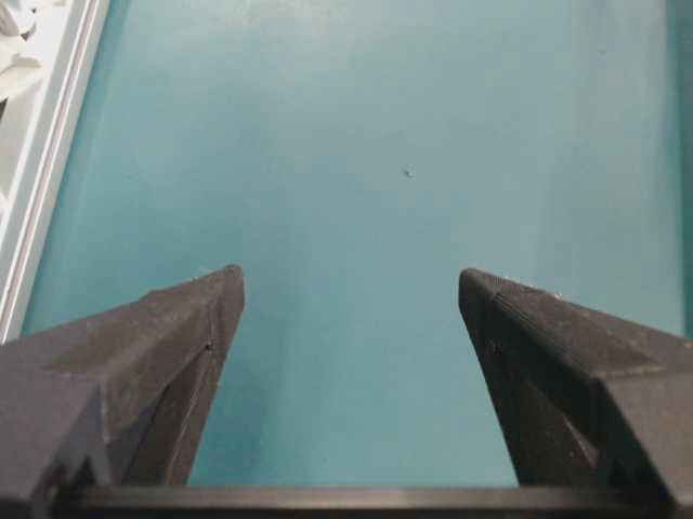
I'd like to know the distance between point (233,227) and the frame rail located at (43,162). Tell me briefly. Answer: 6.4 centimeters or so.
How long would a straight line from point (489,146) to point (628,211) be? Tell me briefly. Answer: They're about 5.5 centimeters apart.
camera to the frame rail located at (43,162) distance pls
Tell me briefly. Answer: The frame rail located at (43,162) sits about 21.8 centimeters away.
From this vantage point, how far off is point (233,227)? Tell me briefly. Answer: 23.9 centimeters from the camera.
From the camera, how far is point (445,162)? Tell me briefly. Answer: Looks like 25.0 centimeters.
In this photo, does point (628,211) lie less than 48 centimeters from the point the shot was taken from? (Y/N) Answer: Y
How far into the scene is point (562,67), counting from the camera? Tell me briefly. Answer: 26.4 centimeters or so.
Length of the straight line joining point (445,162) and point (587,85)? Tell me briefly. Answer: My estimate is 6.5 centimeters.
